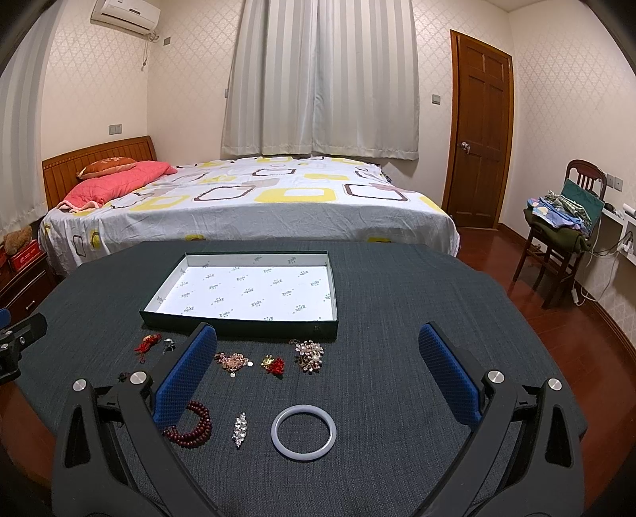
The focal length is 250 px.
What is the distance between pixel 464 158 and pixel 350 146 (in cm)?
110.6

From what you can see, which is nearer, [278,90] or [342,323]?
[342,323]

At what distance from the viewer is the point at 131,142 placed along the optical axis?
154.1 cm

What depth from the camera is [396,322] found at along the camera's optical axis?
1.223 feet

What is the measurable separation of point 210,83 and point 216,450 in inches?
95.12

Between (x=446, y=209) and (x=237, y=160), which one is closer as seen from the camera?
(x=237, y=160)

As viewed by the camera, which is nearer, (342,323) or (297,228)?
(342,323)

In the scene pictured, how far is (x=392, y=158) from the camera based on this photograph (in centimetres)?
192.7

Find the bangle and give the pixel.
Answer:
(304, 432)

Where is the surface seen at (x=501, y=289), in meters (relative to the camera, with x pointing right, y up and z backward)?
(0.415, -0.074, -0.437)

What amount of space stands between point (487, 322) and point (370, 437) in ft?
0.98

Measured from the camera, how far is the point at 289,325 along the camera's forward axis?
325 mm

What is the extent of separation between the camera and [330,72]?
5.041 ft

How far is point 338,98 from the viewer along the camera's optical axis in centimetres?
164.9

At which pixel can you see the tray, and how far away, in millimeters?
[247, 322], 324 millimeters

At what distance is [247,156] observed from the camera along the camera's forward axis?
6.345 ft

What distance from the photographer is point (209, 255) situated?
1.656 ft

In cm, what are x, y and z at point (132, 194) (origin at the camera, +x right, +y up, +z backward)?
(-99.1, 33.0, -100.1)

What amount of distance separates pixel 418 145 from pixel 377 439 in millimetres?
2176
